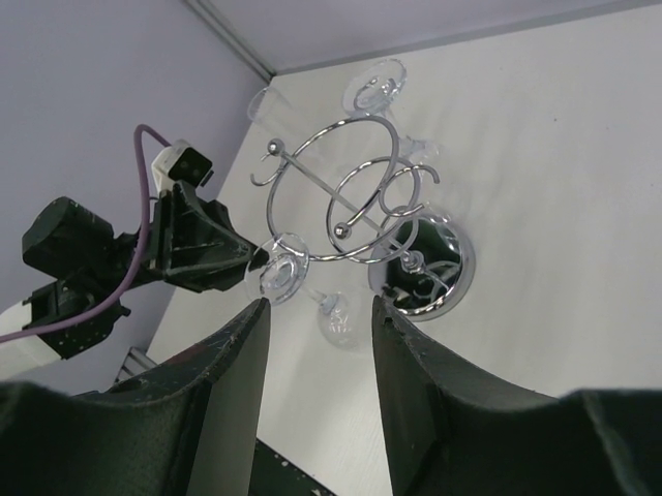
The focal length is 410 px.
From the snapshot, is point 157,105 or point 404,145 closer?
point 404,145

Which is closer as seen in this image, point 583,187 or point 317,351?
point 583,187

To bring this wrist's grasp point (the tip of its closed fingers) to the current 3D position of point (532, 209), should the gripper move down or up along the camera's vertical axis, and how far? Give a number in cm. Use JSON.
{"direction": "up", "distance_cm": 7.2}

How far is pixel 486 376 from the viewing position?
0.266 feet

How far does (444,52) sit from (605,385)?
55.9cm

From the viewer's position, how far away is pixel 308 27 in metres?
0.82

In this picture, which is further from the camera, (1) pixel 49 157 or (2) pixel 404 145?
(1) pixel 49 157

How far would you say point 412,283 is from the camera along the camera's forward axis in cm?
53.3

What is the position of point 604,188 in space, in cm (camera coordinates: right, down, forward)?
(30.9, -7.1, 45.3)

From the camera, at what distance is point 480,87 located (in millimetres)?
609

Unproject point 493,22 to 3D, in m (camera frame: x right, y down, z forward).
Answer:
(0.259, -0.365, 0.637)

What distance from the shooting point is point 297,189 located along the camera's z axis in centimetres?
76.3

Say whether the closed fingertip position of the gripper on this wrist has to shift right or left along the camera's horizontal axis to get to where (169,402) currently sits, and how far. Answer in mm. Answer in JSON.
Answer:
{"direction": "left", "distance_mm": 20}

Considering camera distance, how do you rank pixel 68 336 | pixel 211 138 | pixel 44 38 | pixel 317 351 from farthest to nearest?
pixel 211 138, pixel 44 38, pixel 317 351, pixel 68 336

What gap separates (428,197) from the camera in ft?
1.93

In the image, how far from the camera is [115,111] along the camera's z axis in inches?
31.04

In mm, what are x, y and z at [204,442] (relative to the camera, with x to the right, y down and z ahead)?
(-21, 31, 66)

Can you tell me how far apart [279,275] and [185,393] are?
0.936 feet

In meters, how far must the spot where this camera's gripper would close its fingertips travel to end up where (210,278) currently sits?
0.25

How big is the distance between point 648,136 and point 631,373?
263 mm

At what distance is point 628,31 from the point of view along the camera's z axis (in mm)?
508

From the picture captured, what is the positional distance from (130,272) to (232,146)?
26.73 inches

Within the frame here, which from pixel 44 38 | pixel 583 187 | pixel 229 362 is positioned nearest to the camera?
pixel 229 362

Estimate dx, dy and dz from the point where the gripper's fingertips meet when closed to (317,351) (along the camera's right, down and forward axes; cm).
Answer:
(-1.7, 12.8, 44.8)

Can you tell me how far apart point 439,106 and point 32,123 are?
69.3 cm

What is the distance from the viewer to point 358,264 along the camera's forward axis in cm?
61.6

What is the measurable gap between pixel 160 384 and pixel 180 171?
0.36 m
